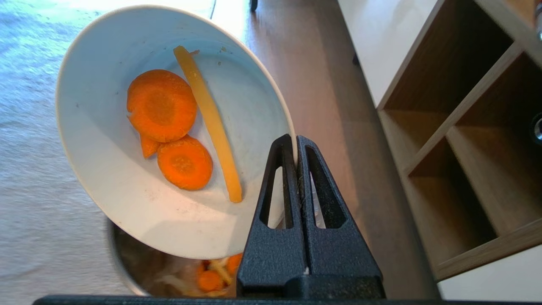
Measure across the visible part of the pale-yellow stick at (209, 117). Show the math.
True span ≈ 9.8 cm
Edge pixels: (183, 47), (241, 201)
Span in the image = √((241 − 183)² + (201 − 47)²) = 165 px
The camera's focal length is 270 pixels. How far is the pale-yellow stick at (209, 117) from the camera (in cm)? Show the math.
Distance = focal length × true span / span in the image = 270 × 9.8 / 165 = 16.0 cm
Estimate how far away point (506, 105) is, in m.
0.372
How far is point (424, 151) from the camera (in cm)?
47.3
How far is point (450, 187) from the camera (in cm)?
49.9
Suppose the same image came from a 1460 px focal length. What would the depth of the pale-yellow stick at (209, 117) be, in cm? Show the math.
Distance = focal length × true span / span in the image = 1460 × 9.8 / 165 = 86.7 cm
